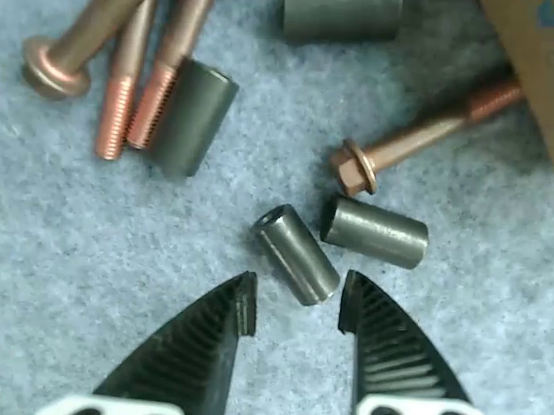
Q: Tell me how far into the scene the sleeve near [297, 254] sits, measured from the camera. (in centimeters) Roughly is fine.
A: Maybe 14 centimeters.
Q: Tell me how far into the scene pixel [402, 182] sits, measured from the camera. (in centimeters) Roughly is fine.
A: Maybe 14 centimeters.
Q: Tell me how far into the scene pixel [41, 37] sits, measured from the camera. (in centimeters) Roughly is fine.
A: Maybe 12 centimeters.
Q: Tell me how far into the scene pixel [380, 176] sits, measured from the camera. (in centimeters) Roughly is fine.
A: Maybe 14 centimeters.
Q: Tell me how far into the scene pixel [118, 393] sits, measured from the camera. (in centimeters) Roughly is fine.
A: Maybe 8 centimeters.
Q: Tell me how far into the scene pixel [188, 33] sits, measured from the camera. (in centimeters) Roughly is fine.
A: Maybe 12 centimeters.
